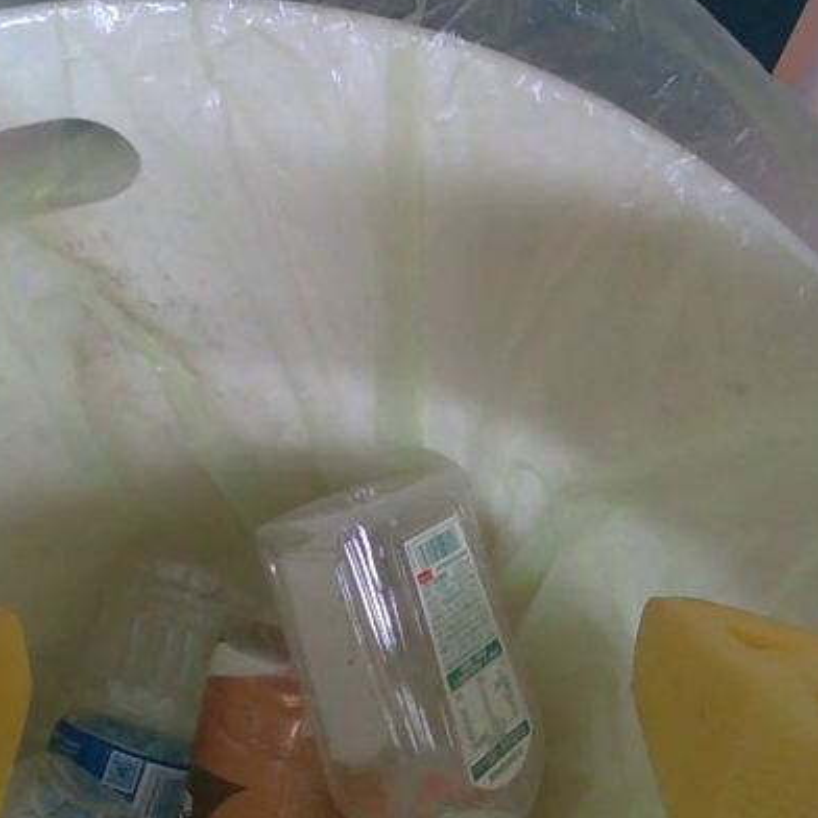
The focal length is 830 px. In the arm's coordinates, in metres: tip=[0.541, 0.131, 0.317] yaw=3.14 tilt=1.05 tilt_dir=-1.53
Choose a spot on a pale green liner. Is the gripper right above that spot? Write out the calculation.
Pale green liner: at (520, 232)
Where the gripper would land: (378, 791)
Gap right in the image ≈ 0.038 m
Gap up in the image ≈ 0.084 m
Image right, in the arm's axes = (cos(yaw), sin(yaw)) = (cos(3.14), sin(3.14)) = (-1.000, 0.002)
Image up, in the arm's axes = (-sin(yaw), cos(yaw)) = (-0.002, -1.000)
Move = gap right * image right + gap up * image up = 0.038 * (-1.000, 0.002) + 0.084 * (-0.002, -1.000) = (-0.038, -0.084) m
Goal = tip + move = (0.541, 0.131) + (-0.038, -0.084) = (0.503, 0.047) m
Distance to move = sqrt((-0.038)^2 + (-0.084)^2) = 0.092 m
Lined up (within 0.02 m)? 0.092 >= 0.02, so no
